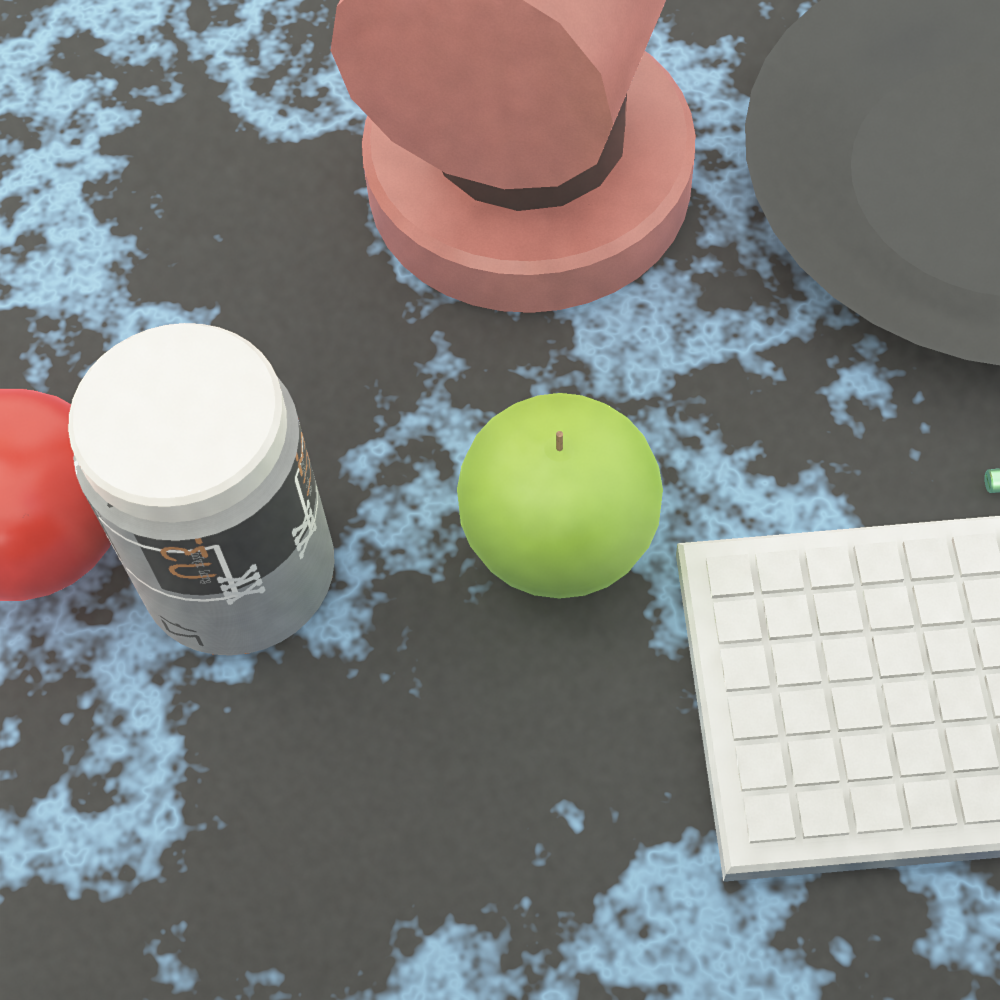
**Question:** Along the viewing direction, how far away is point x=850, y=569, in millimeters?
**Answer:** approximately 615 millimetres

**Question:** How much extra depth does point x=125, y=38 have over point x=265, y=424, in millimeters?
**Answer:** approximately 250 millimetres

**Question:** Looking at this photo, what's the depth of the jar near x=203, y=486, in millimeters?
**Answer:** approximately 519 millimetres

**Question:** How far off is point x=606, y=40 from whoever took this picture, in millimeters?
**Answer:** approximately 566 millimetres

